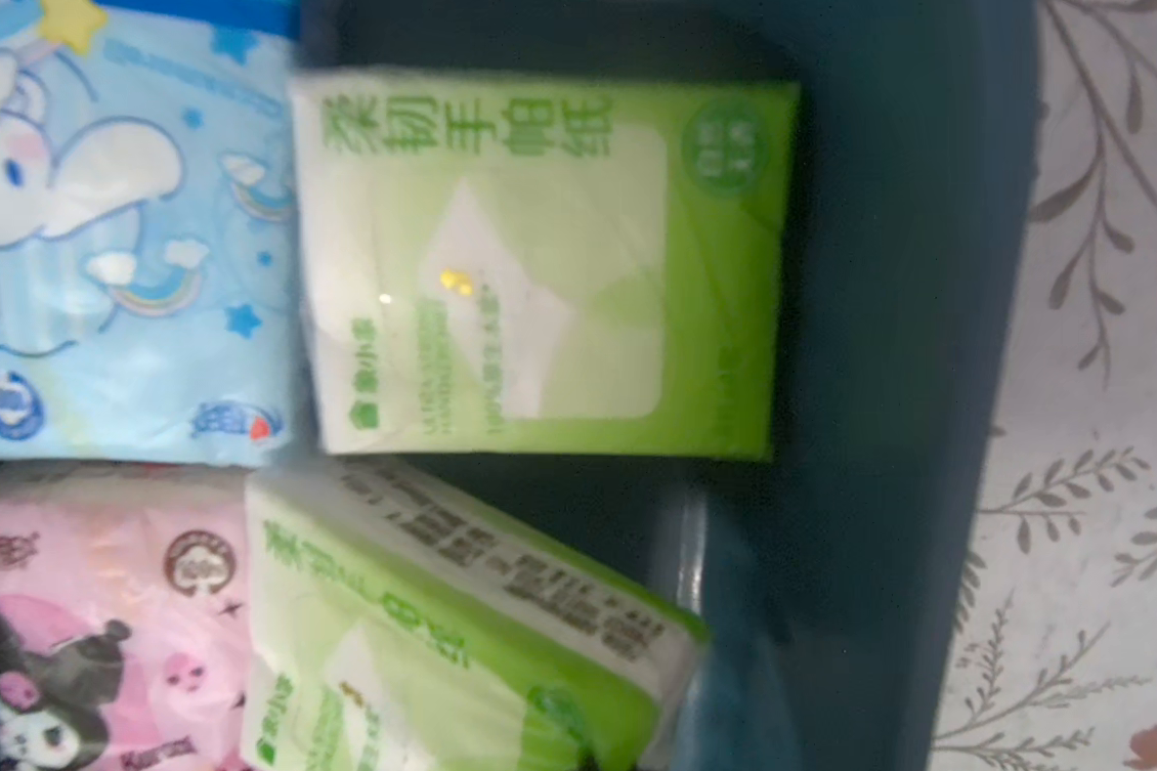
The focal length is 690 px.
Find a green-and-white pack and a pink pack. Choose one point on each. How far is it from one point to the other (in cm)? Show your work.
Green-and-white pack: pixel (541, 228), depth ≈ 9.5 cm
Pink pack: pixel (103, 557), depth ≈ 11.4 cm
Offset across the image ≈ 8.8 cm
Depth offset = 11.4 - 9.5 = 1.9 cm
Total distance = √(offset across the image² + depth offset²) = √(8.8² + 1.9²) = 9.0 cm
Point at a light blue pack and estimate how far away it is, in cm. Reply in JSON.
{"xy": [103, 45], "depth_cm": 9.2}
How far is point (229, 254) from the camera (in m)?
0.098
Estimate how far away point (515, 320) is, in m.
0.098
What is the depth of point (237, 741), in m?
0.124
